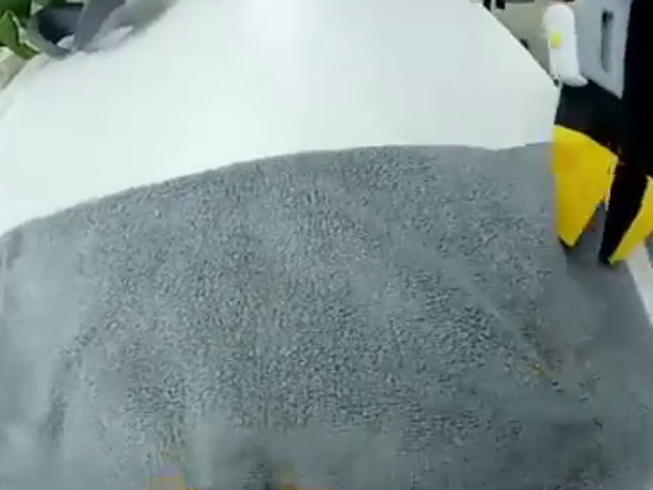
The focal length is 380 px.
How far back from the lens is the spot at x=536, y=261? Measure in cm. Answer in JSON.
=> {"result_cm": 14.2}
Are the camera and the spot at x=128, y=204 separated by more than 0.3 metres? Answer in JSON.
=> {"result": false}
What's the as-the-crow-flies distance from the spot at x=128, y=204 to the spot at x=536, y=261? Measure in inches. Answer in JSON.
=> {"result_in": 7.6}
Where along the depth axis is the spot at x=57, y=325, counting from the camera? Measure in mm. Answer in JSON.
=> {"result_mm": 138}
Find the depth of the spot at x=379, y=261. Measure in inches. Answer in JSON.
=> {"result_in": 5.7}
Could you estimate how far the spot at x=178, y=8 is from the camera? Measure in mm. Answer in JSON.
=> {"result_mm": 434}
